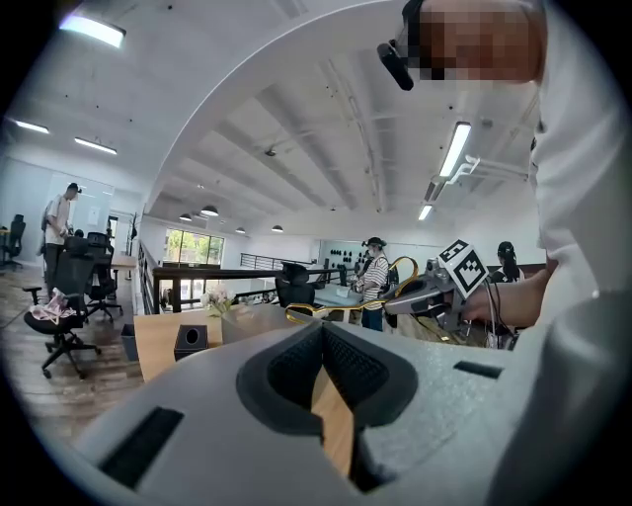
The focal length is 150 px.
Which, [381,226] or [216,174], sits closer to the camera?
[216,174]

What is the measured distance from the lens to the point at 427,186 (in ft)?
10.78

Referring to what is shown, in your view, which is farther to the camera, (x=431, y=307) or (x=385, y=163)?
(x=385, y=163)

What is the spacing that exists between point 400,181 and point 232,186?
5.39m

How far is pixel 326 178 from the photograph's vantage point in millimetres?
3900

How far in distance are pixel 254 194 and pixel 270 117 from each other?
351.1 centimetres

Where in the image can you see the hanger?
(331, 309)

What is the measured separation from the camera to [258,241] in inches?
263.28

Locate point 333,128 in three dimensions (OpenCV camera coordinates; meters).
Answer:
(0.309, -2.341, 2.356)

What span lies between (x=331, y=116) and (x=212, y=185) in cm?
466.0

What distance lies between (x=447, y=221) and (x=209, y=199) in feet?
31.47

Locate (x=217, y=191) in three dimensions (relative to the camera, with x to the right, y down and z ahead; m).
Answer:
(-3.669, -2.244, 4.697)

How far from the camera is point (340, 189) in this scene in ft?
15.32

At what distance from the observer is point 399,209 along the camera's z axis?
17.111 feet

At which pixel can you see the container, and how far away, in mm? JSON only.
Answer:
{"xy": [247, 321], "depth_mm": 532}

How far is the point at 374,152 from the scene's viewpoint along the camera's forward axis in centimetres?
258.2

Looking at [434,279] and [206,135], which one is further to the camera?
[206,135]

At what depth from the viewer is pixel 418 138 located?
77.30 inches

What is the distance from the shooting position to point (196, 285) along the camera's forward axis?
20.793ft
